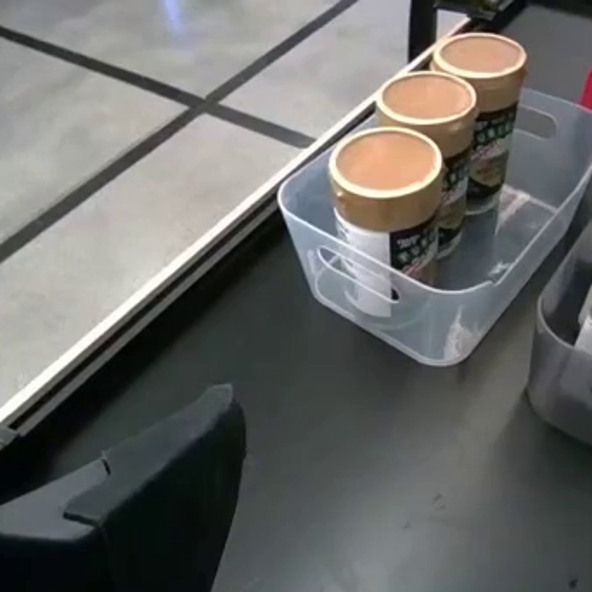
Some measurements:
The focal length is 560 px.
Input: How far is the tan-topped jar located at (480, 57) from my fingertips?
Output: ~31.0 centimeters
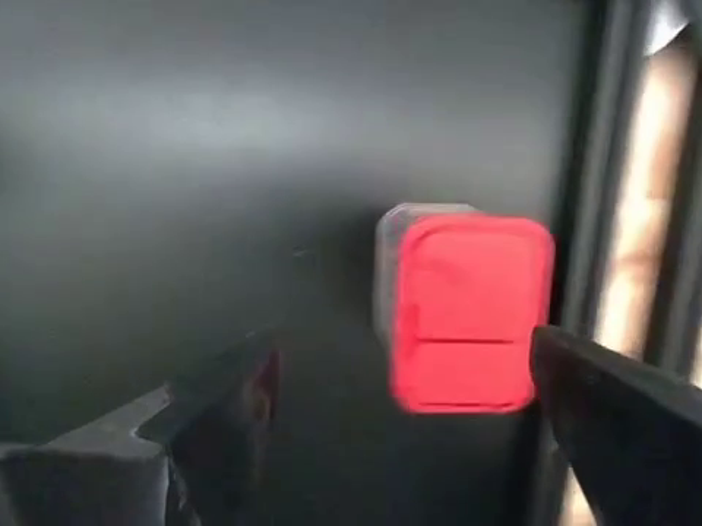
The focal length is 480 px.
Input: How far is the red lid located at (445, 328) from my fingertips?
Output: ~4.0 centimeters
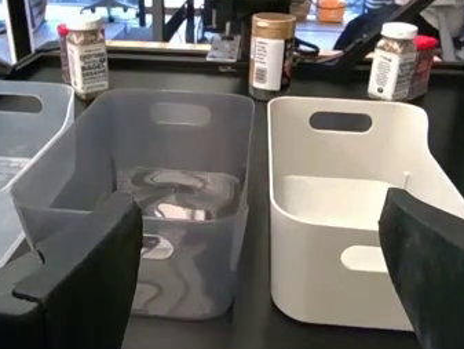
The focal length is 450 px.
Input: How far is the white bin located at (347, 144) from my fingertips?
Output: ~35.4 centimeters
